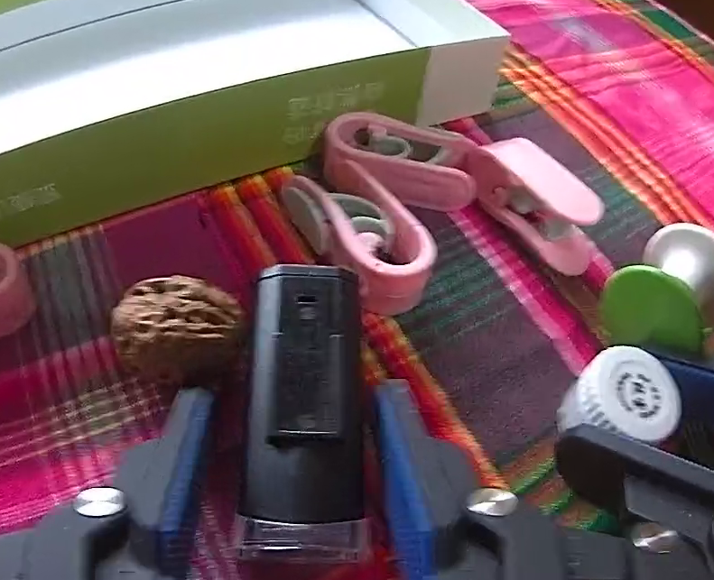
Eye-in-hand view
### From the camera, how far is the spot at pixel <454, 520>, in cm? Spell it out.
eight centimetres

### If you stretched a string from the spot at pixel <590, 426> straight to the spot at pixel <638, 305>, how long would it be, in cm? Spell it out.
four centimetres

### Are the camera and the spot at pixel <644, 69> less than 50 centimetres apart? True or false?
true

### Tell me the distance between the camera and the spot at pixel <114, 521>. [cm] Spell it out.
seven centimetres

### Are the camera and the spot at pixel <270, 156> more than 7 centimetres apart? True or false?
true

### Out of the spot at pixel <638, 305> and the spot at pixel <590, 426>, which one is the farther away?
the spot at pixel <638, 305>

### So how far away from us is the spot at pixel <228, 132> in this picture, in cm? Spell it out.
fifteen centimetres

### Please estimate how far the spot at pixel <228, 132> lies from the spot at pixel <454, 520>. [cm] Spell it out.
twelve centimetres

